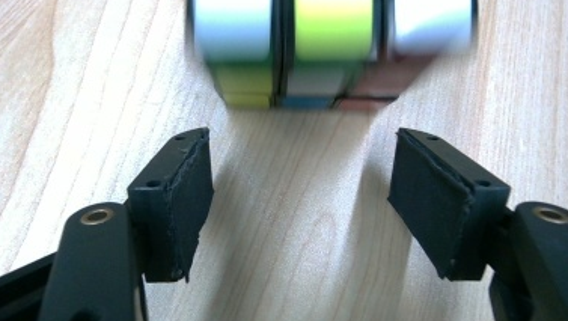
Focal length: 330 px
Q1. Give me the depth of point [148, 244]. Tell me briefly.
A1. Point [148, 244] sits 7 cm from the camera.

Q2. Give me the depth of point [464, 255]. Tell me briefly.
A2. Point [464, 255] sits 7 cm from the camera.

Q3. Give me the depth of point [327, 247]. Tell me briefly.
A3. Point [327, 247] sits 10 cm from the camera.

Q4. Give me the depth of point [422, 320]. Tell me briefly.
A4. Point [422, 320] sits 9 cm from the camera.

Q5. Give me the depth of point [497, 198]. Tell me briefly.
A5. Point [497, 198] sits 7 cm from the camera.

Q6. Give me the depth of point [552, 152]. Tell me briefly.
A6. Point [552, 152] sits 11 cm from the camera.

